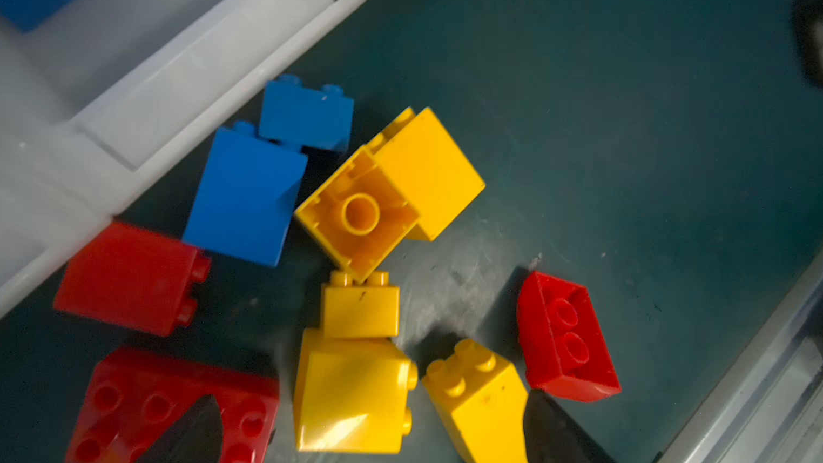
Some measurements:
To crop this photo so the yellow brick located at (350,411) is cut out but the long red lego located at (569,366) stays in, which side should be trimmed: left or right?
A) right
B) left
B)
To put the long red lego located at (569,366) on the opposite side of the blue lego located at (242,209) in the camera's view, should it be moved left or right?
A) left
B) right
A)
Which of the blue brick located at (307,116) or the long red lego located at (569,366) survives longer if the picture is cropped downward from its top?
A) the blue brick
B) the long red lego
B)
